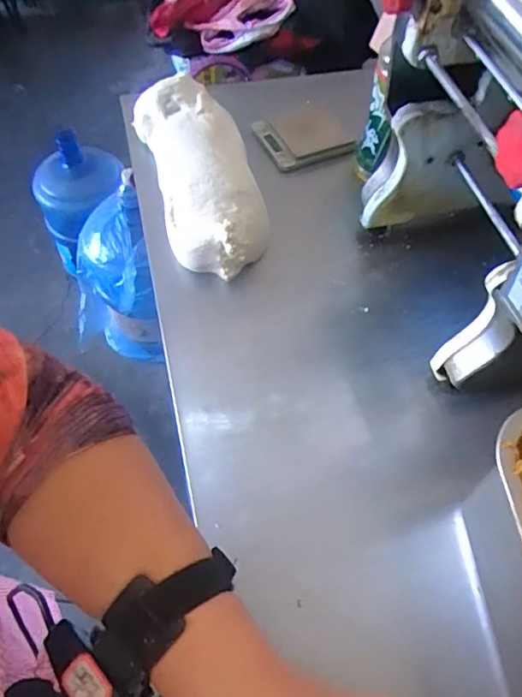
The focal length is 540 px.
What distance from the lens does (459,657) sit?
456mm

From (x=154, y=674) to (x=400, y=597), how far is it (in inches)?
11.56

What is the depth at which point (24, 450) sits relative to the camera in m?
0.28

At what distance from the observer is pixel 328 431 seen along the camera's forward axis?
568 millimetres

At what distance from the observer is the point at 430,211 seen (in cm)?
70.3

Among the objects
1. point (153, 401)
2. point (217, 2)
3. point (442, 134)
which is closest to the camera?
point (442, 134)

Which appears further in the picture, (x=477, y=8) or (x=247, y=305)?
(x=247, y=305)

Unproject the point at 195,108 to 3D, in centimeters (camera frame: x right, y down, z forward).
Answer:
(-8.6, -31.6, 70.8)

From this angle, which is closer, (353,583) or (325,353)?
(353,583)

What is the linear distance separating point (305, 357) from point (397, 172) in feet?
0.80

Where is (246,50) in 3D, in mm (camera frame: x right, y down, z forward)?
(-31, -619, 1120)

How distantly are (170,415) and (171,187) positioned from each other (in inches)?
31.25

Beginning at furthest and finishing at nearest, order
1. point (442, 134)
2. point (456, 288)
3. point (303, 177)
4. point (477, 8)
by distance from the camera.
point (303, 177) > point (456, 288) > point (442, 134) > point (477, 8)

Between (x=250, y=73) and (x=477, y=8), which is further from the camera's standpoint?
(x=250, y=73)

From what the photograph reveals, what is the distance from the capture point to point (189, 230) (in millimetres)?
640

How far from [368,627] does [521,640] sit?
5.32 inches

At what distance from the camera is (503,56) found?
45.3cm

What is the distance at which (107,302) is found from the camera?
1.32 meters

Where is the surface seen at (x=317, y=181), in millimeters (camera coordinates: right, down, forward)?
(80, -235, 759)

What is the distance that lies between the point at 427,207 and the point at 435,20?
252mm

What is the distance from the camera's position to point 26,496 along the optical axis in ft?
0.92

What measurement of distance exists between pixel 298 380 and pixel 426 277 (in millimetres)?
228

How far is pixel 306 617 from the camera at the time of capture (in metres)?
0.48
